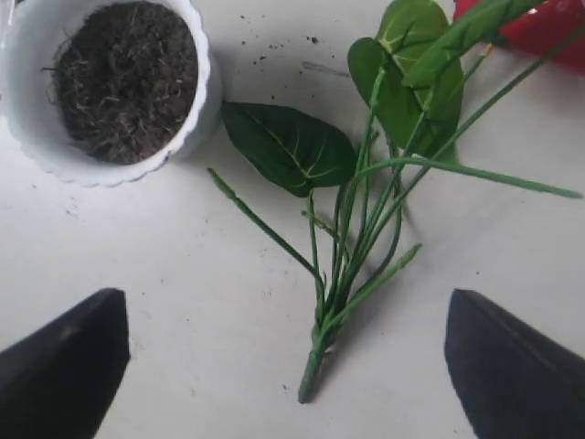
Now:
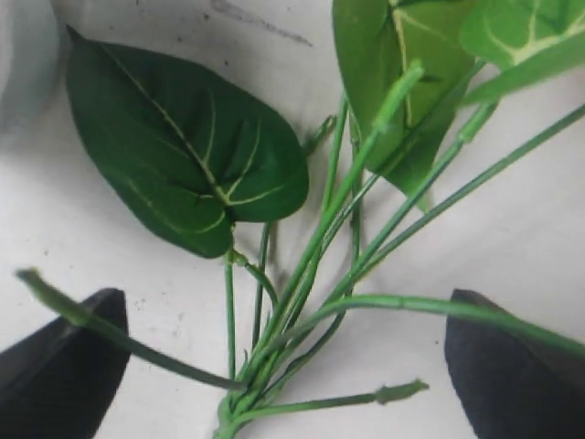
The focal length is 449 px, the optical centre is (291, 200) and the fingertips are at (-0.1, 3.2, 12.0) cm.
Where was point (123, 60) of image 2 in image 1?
[248, 109]
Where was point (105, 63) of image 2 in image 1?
[240, 111]
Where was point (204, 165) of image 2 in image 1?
[293, 157]
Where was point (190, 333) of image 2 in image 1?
[295, 273]
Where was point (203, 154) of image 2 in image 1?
[293, 152]
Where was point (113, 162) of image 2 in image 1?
[247, 149]
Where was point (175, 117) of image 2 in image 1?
[277, 134]
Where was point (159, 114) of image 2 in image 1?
[268, 134]
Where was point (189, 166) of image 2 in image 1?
[285, 157]
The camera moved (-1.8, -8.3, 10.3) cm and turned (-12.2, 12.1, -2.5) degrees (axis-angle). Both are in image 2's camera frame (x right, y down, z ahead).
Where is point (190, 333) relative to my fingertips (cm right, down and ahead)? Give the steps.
In image 1: (295, 273)
Lens distortion: small
Corrected for the turn = (295, 273) rotated by (12.2, -12.1, 2.5) degrees = (198, 175)
Shift in y = 175 − 333 = -158 px
Pixels from centre = 175 − 200 = -25 px
Depth = (focal length × move down − pixels from centre × move ahead) / shift = (449 × (-8.3) − (-25) × 10.3) / (-158) = (-3726.7 − (-257.5)) / (-158) = -3469.2 / (-158) = 22.0 cm
Right of the camera = (x − centre x) × depth / focal length = (190 − 291) × 22.0 / 449 = -4.9 cm
Down from the camera = (y − centre y) × depth / focal length = (333 − 200) × 22.0 / 449 = 6.5 cm
Offset = (right, down, depth) − fingertips = (-4.9, 6.5, 22.0) − (-0.1, 3.2, 12.0) = (-4.8, 3.3, 10.0) cm
Between the fingers? no
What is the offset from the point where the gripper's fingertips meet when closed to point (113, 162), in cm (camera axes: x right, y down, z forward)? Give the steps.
In image 1: (247, 149)
Lens distortion: small
Corrected for the turn = (247, 149) rotated by (12.2, -12.1, 2.5) degrees = (147, 39)
Shift in y = 39 − 162 = -123 px
Pixels from centre = 39 − 200 = -161 px
Depth = (focal length × move down − pixels from centre × move ahead) / shift = (449 × (-8.3) − (-161) × 10.3) / (-123) = (-3726.7 − (-1658.3)) / (-123) = -2068.4 / (-123) = 16.8 cm
Right of the camera = (x − centre x) × depth / focal length = (113 − 291) × 16.8 / 449 = -6.7 cm
Down from the camera = (y − centre y) × depth / focal length = (162 − 200) × 16.8 / 449 = -1.4 cm
Offset = (right, down, depth) − fingertips = (-6.7, -1.4, 16.8) − (-0.1, 3.2, 12.0) = (-6.6, -4.6, 4.8) cm
Between the fingers? no
